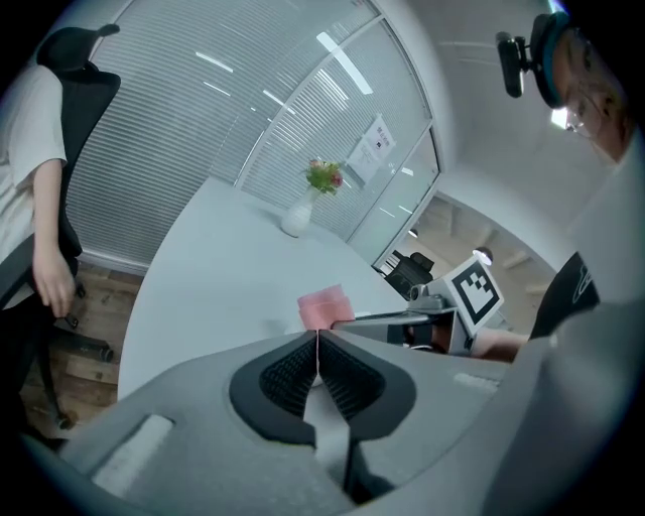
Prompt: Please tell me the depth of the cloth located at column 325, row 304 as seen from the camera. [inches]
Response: Around 7.0 in.

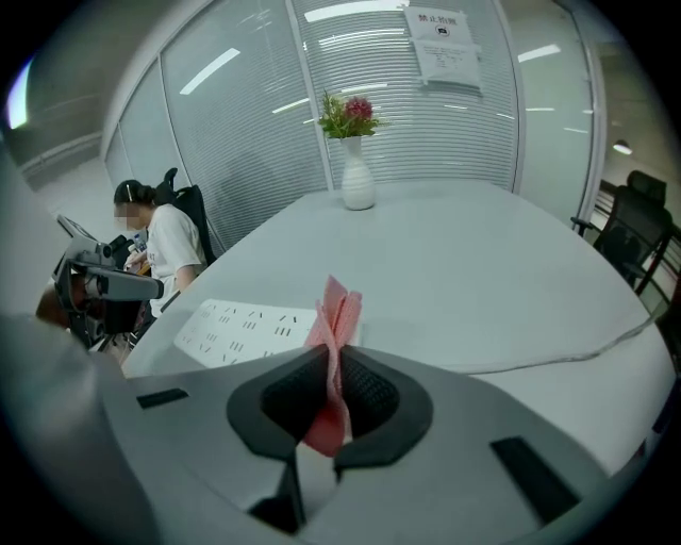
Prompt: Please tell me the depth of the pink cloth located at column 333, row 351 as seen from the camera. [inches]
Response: Around 3.9 in.

